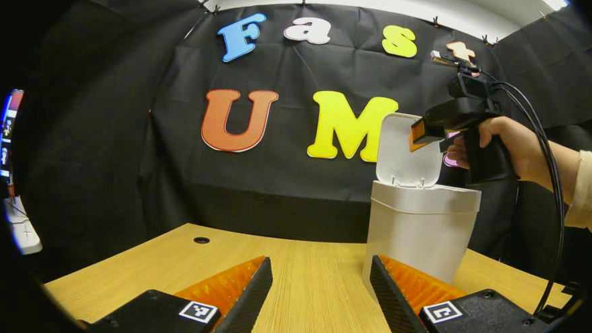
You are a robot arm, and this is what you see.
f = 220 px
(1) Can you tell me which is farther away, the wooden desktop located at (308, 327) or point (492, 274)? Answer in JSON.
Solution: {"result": "point (492, 274)"}
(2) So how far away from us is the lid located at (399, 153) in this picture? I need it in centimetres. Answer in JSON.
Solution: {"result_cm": 45.9}
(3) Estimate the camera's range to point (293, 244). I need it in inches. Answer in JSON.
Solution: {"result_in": 25.8}
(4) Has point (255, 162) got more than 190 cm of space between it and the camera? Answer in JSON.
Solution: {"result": false}
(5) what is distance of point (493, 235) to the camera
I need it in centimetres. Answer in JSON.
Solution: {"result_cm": 60.2}
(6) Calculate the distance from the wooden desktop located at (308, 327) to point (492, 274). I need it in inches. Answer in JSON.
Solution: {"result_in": 21.2}
